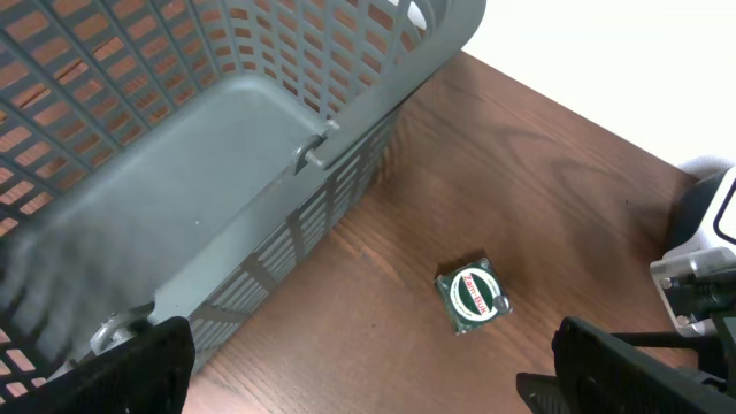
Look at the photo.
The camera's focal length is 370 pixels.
is the green packet too wide for a gripper opening of 10 centimetres? Reply YES or NO. NO
To be placed on the grey basket @ (198, 109), does the green packet have to go down or up in the frame? up
Which way across the photo must the green packet be dragged so that it reaches the grey basket @ (198, 109)? Answer right or left. left
